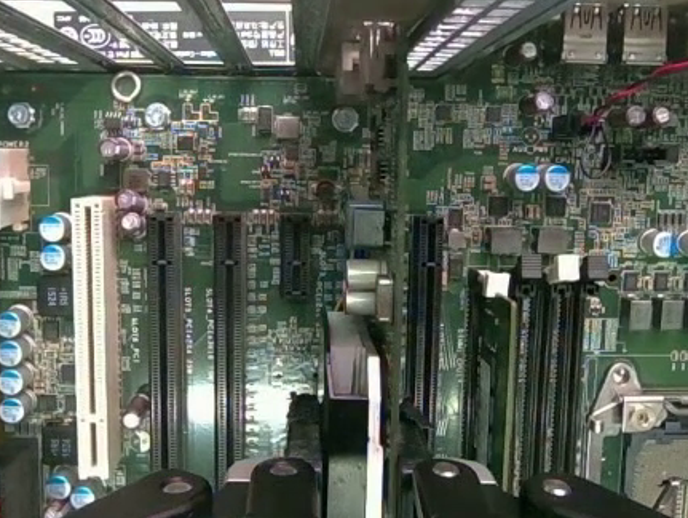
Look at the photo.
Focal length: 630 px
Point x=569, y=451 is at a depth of 21.4 centimetres.
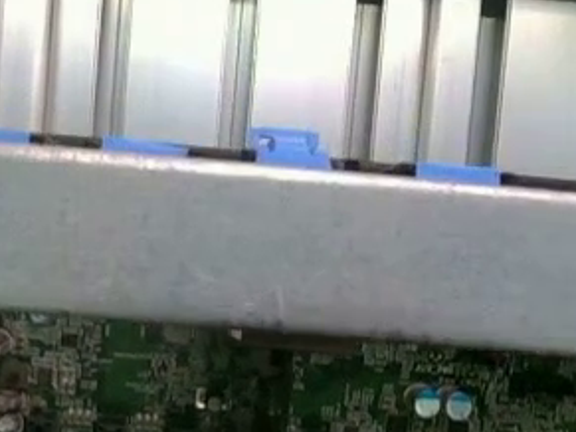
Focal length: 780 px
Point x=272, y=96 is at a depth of 25.0 centimetres.
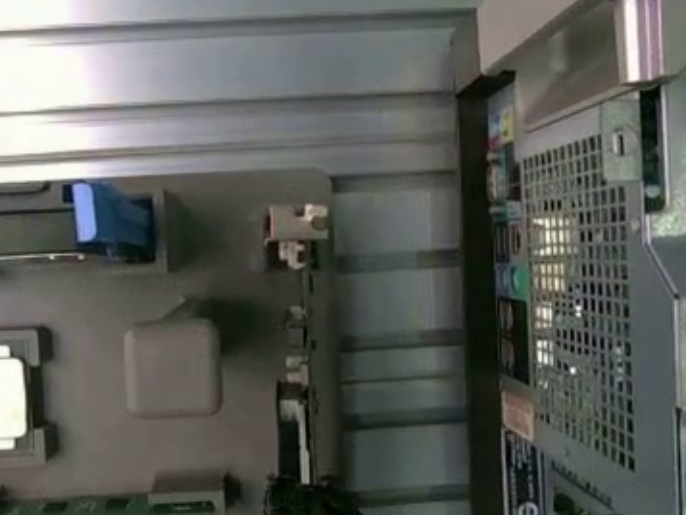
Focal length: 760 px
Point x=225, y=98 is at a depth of 37.4 centimetres.
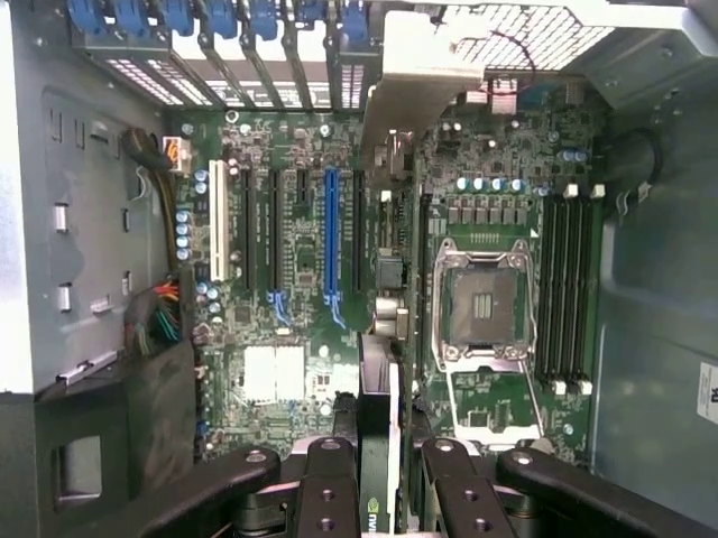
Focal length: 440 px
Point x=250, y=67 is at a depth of 23.9 centimetres.
